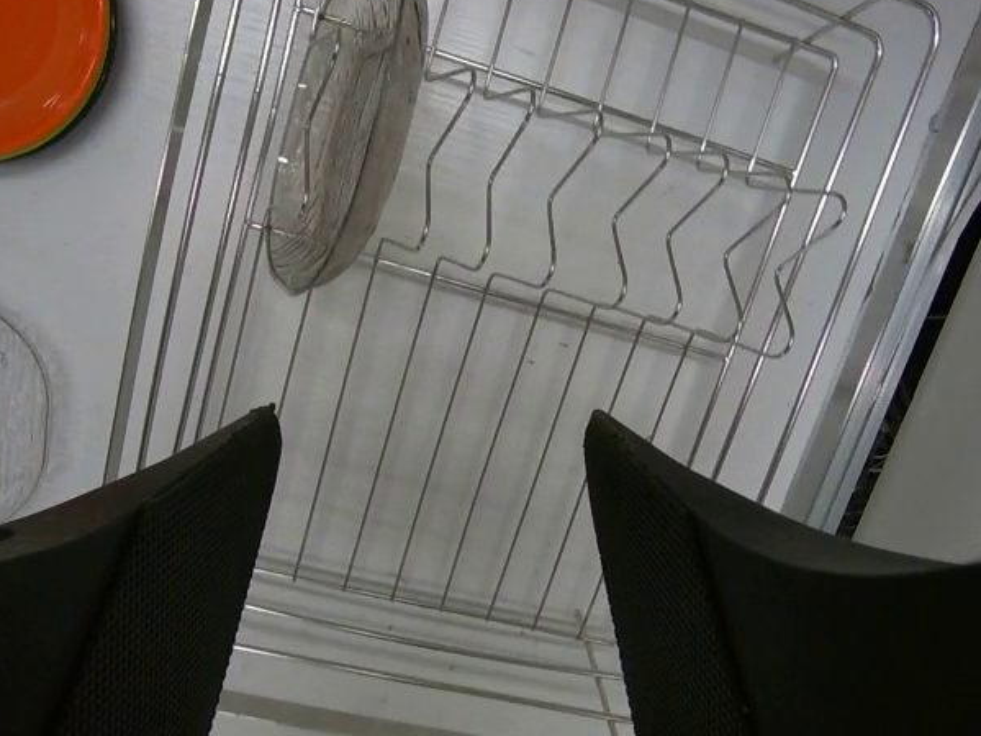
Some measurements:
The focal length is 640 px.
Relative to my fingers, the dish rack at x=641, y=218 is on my right.
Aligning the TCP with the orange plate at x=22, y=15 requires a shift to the left.
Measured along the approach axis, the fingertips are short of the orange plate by 0.24 m.
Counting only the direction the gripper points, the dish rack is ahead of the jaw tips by 0.21 m.
